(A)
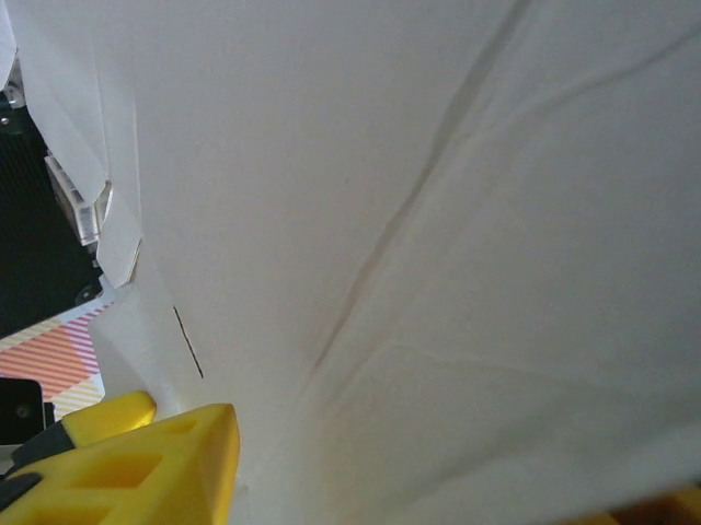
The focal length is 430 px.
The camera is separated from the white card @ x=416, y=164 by 91 mm.
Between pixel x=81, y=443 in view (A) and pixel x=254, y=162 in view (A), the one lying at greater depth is pixel x=81, y=443 in view (A).
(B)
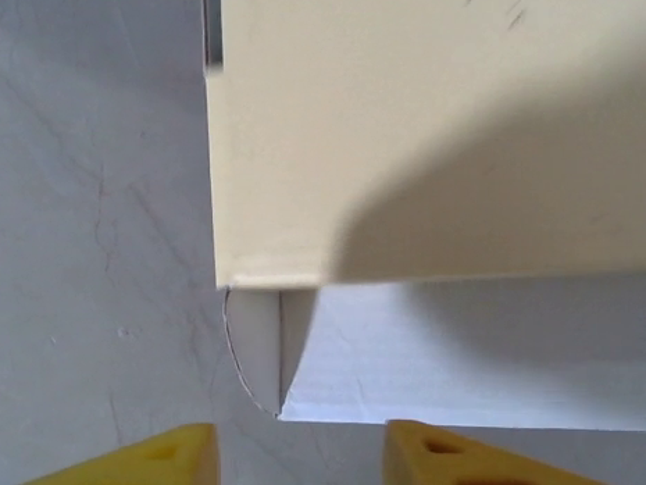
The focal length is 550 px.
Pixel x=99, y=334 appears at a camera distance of 271 mm.
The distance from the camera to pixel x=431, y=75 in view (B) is 114 mm.
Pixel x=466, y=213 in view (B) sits 112 mm from the camera.
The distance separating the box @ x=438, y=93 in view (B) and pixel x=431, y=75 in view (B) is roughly 4 mm.
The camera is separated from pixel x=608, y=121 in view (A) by 61 mm.
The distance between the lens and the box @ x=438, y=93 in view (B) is 113 mm.
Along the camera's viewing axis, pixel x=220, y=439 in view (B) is 272 mm out.
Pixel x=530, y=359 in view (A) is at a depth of 89 mm.
